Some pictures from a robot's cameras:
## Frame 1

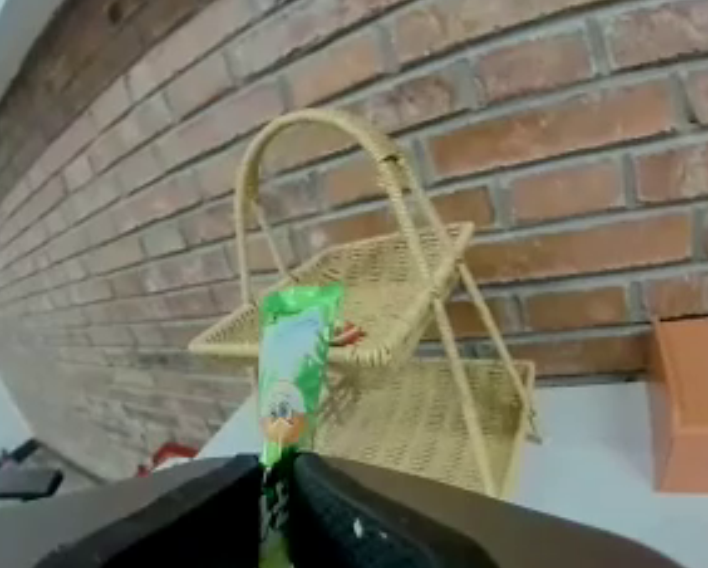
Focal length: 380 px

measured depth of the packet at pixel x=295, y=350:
0.119 metres.
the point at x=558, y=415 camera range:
0.379 metres.
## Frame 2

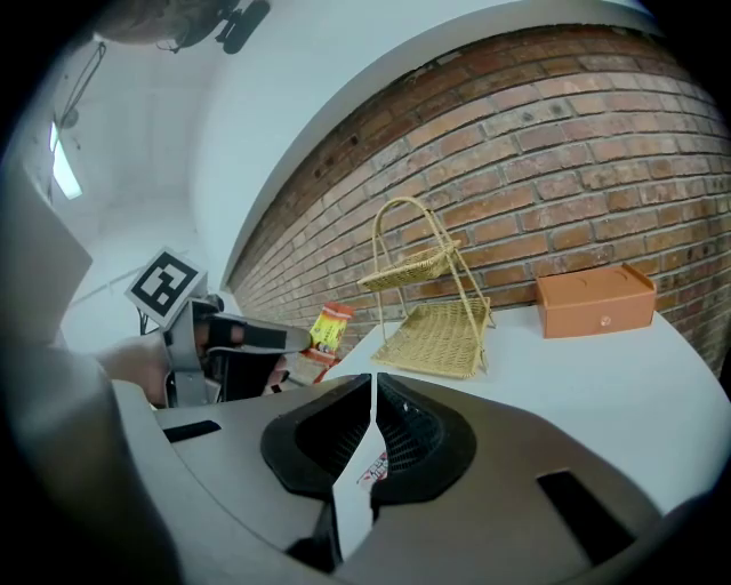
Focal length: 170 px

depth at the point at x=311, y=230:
0.691 metres.
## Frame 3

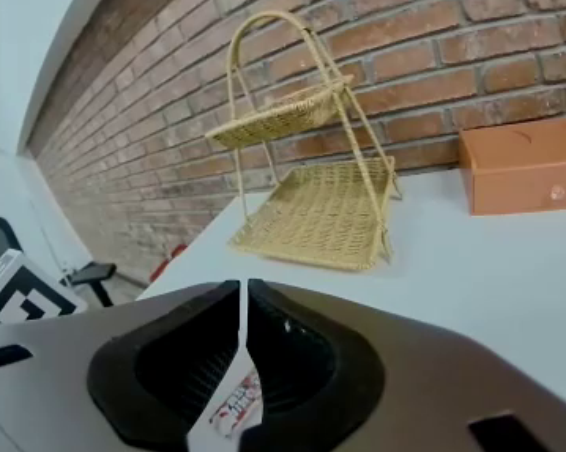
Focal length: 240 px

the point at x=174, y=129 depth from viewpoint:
0.599 metres.
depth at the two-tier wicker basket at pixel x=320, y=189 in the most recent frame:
0.475 metres.
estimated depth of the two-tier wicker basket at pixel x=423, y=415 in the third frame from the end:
0.410 metres.
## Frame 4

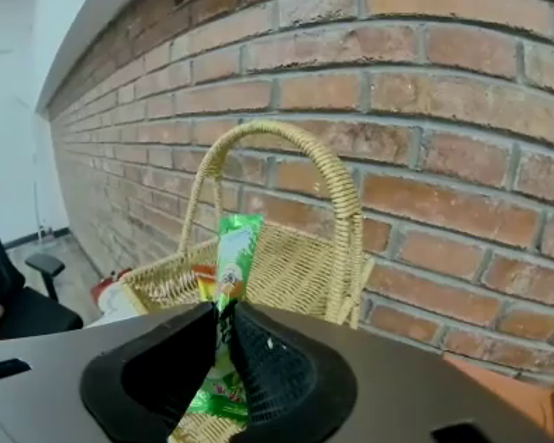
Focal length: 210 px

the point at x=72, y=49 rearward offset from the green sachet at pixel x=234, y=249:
0.268 metres.
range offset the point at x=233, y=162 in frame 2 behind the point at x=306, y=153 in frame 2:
0.128 metres.
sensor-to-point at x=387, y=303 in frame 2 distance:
0.614 metres.
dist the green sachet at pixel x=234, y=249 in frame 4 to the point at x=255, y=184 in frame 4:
0.236 metres.
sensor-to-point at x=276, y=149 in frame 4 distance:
0.303 metres.
